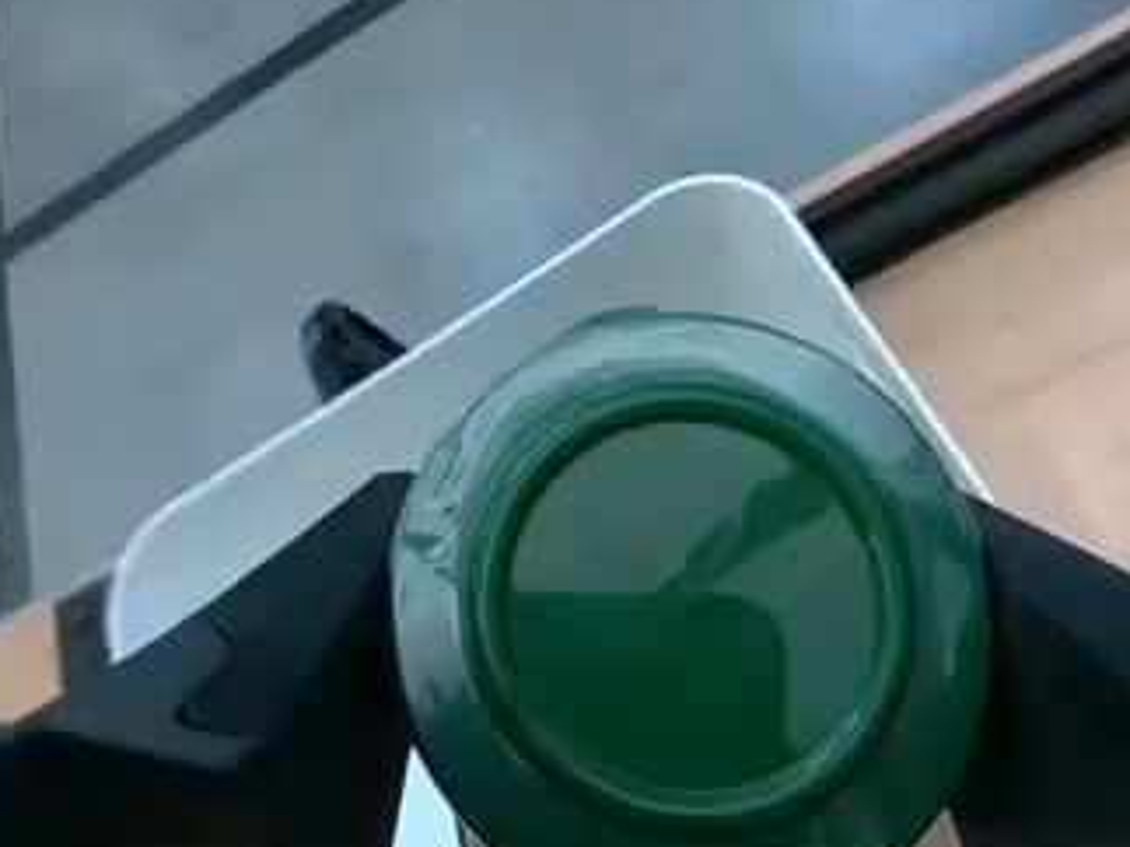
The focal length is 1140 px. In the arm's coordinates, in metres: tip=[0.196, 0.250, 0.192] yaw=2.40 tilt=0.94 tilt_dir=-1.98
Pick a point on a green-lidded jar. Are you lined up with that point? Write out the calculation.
Green-lidded jar: pixel (690, 614)
Where the gripper would land if lowered straight down: (632, 534)
Offset right in the picture ≈ 0.011 m
Offset up in the picture ≈ -0.015 m
Picture right, in the arm's axes = (cos(yaw), sin(yaw)) = (cos(2.40), sin(2.40)) = (-0.737, 0.675)
Picture up, in the arm's axes = (-sin(yaw), cos(yaw)) = (-0.675, -0.737)
Move = offset right · picture right + offset up · picture up = 0.011 · (-0.737, 0.675) + (-0.015) · (-0.675, -0.737) = (0.002, 0.018) m
New position = tip + move = (0.196, 0.250) + (0.002, 0.018) = (0.198, 0.268) m
Distance to move = √(0.002² + 0.018²) = 0.018 m
Lined up (within 0.02 m)? 0.018 < 0.02, so yes
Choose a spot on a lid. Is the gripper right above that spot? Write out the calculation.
Lid: pixel (453, 750)
Where the gripper would land if lowered straight down: (632, 534)
Offset right in the picture ≈ -0.006 m
Offset up in the picture ≈ -0.023 m
Picture right, in the arm's axes = (cos(yaw), sin(yaw)) = (cos(2.40), sin(2.40)) = (-0.737, 0.675)
Picture up, in the arm's axes = (-sin(yaw), cos(yaw)) = (-0.675, -0.737)
Move = offset right · picture right + offset up · picture up = -0.006 · (-0.737, 0.675) + (-0.023) · (-0.675, -0.737) = (0.020, 0.013) m
New position = tip + move = (0.196, 0.250) + (0.020, 0.013) = (0.216, 0.263) m
Distance to move = √(0.020² + 0.013²) = 0.024 m
Lined up (within 0.02 m)? 0.024 ≥ 0.02, so no
